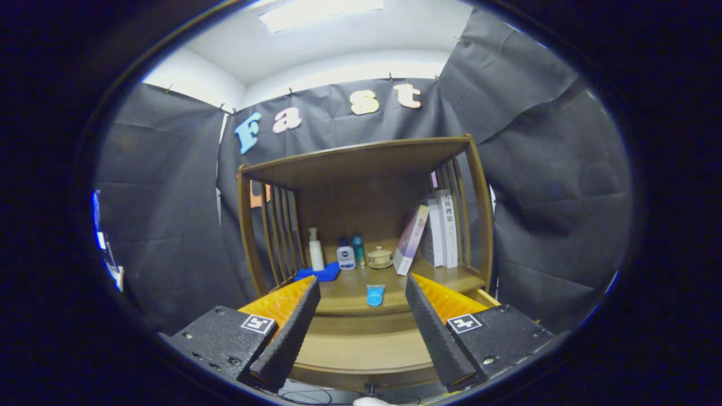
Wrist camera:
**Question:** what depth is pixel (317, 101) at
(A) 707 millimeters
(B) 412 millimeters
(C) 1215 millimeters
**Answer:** C

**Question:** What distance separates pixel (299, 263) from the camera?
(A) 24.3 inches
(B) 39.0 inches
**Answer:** A

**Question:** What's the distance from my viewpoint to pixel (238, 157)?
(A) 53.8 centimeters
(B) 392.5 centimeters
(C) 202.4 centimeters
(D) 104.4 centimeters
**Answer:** D

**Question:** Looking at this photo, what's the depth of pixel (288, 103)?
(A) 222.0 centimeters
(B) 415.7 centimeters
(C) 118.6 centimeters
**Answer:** C

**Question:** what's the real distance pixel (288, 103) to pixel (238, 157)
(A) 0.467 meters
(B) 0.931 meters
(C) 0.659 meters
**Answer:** C

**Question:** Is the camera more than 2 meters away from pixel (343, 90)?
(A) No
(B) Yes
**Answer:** A

